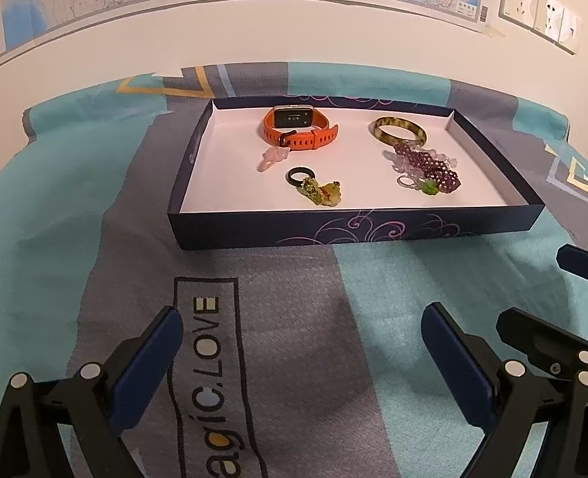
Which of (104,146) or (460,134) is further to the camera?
(460,134)

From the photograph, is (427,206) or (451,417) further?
(427,206)

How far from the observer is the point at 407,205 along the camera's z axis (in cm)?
22.4

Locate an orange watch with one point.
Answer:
(299,129)

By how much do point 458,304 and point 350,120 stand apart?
0.234m

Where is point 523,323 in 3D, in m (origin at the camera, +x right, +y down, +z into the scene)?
(0.098, 0.038, 0.096)

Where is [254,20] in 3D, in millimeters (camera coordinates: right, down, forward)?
(-53, -280, 304)

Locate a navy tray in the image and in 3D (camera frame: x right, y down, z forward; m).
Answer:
(347, 233), at (0.034, -0.003, 0.188)

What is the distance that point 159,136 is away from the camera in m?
0.284

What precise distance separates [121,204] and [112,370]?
182 mm

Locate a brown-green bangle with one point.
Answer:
(398, 129)

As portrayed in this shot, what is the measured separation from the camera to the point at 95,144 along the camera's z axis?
0.931 feet

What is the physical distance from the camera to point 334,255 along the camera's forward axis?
0.190 metres

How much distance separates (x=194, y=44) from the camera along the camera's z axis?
31.6 centimetres

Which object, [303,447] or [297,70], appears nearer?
[303,447]

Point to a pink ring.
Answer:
[272, 158]

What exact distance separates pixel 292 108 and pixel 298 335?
22.5cm

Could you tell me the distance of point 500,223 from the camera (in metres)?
0.197

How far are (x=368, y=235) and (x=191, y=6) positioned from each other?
0.355m

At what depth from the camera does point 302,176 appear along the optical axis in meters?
0.241

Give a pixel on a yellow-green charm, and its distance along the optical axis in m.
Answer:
(316,190), 0.217 m

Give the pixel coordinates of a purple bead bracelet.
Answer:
(432, 166)

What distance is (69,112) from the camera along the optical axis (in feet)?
1.047
